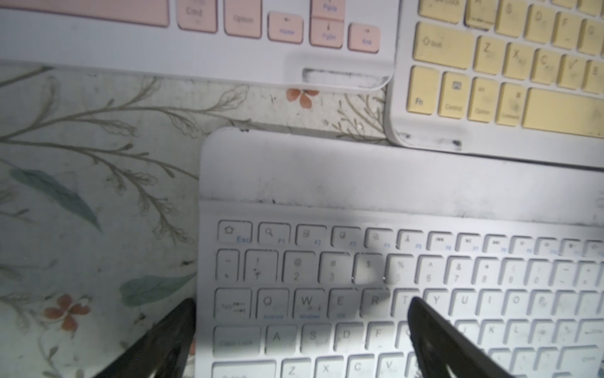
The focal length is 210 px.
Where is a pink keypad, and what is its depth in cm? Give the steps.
Pixel: (242, 22)
Edges: (224, 19), (261, 19)
Apparent span = 261 - 224 = 37 px
Physical span ≈ 1.4 cm
Depth = focal length × physical span / apparent span = 210 × 1.4 / 37 = 7.9 cm
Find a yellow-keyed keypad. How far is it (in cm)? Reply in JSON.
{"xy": [422, 99], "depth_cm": 9.6}
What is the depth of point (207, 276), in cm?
9.1
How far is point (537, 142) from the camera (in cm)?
11.0
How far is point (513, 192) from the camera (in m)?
0.111
